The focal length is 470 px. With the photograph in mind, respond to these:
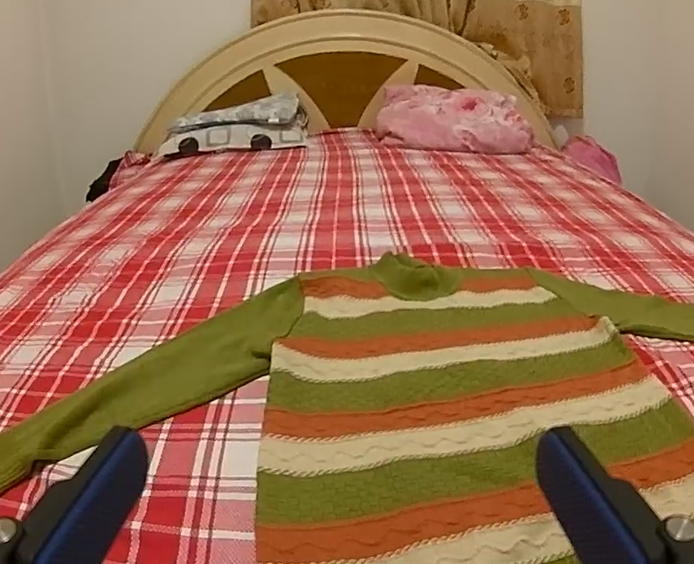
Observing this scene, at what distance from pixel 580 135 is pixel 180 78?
184.7cm

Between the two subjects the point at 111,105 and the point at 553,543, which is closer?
the point at 553,543

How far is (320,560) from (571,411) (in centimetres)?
26.1

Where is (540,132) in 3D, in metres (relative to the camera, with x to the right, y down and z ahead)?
(0.888, -0.688, 1.933)

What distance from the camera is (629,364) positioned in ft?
1.446

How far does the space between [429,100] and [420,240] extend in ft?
3.551

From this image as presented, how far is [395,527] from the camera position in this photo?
30.6cm

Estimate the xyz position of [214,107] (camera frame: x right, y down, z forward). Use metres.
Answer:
(-0.587, -0.779, 1.916)

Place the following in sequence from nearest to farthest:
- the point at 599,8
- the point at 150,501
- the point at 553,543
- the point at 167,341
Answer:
the point at 553,543
the point at 150,501
the point at 167,341
the point at 599,8

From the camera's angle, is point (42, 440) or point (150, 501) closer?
point (150, 501)

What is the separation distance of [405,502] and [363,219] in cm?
66.3

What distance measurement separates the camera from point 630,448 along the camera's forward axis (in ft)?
1.116

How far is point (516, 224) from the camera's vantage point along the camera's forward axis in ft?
2.926

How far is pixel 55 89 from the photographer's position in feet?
5.992

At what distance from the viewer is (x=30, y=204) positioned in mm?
1769

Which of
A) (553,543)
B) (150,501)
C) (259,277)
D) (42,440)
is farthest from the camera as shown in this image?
(259,277)

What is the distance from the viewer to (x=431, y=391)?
0.440 meters

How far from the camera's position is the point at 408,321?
56.7cm

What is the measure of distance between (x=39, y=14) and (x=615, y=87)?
111.66 inches

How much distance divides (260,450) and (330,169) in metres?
1.065

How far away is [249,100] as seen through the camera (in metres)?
1.907

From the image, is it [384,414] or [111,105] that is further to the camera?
[111,105]

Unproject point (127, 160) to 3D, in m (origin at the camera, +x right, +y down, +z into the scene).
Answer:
(-0.988, -0.557, 1.892)
